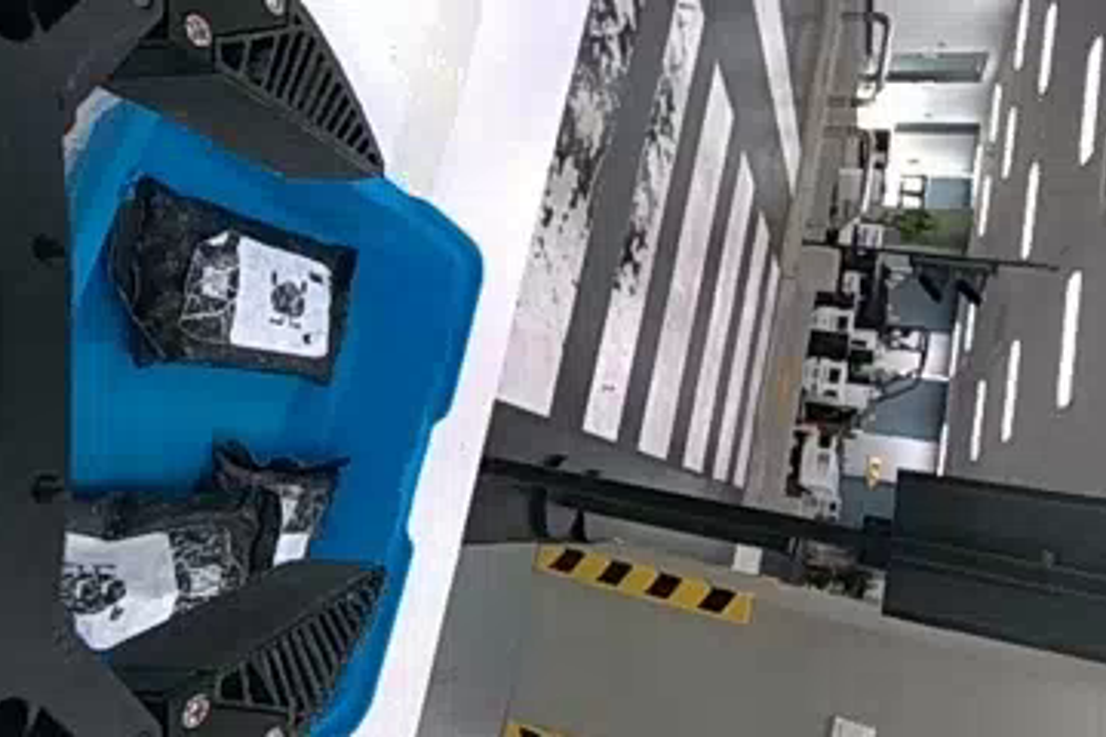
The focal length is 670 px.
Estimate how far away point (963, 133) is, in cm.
932.2
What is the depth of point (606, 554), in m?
2.503
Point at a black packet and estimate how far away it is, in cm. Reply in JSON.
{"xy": [231, 284], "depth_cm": 33.1}
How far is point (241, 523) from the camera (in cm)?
34.5
